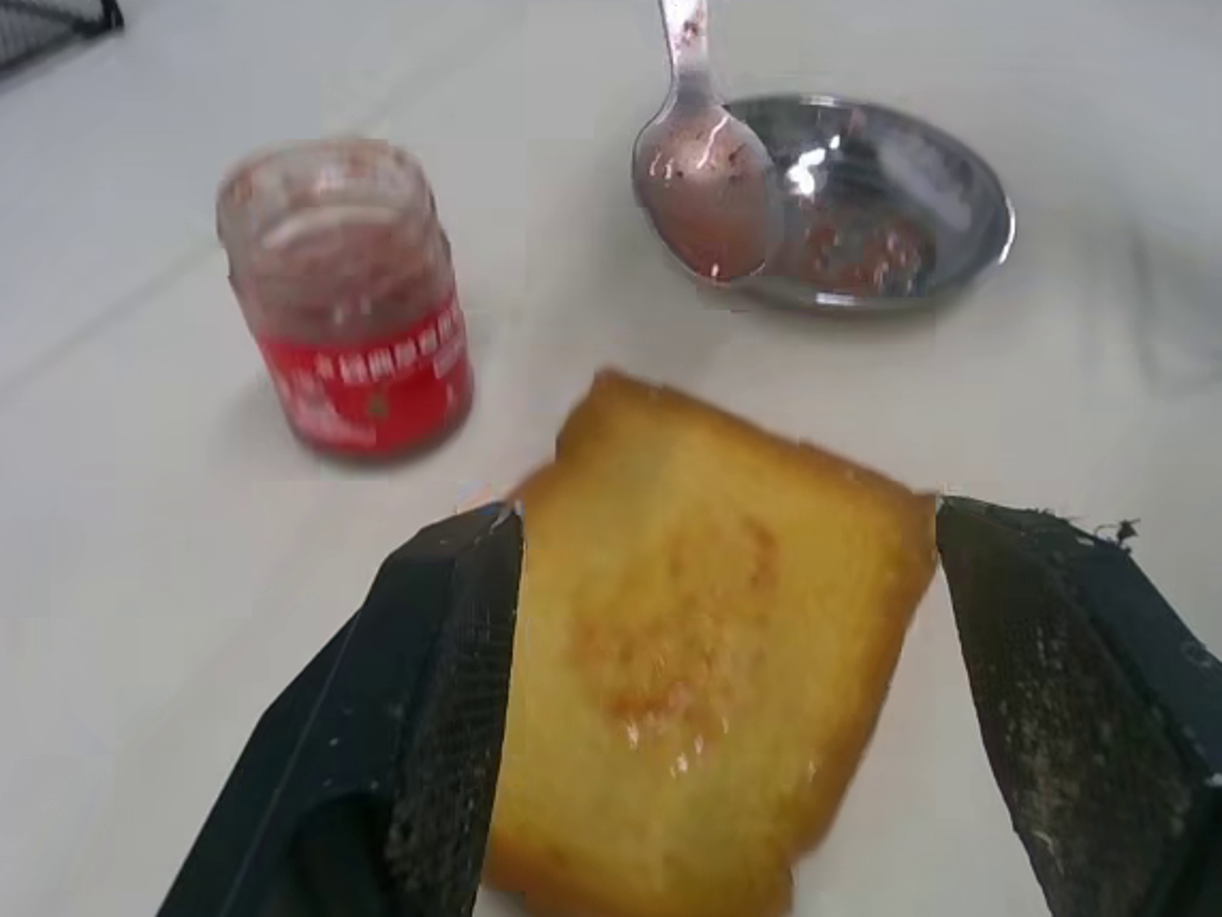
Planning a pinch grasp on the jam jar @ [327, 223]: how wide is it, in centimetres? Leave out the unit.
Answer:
5.5
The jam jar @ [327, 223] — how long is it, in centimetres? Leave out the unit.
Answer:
8.8
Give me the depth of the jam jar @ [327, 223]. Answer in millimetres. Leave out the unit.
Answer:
209
